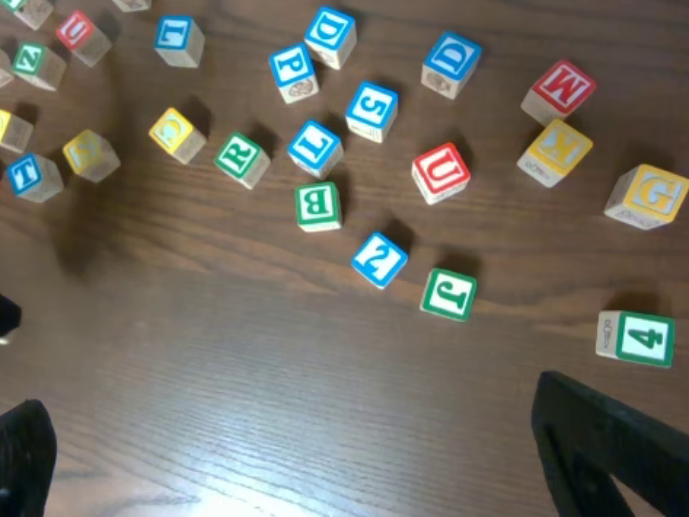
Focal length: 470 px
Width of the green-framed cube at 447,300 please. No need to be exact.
31 millimeters
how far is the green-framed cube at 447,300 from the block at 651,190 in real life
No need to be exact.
144 millimeters
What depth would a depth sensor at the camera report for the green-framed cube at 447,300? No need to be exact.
319 millimeters
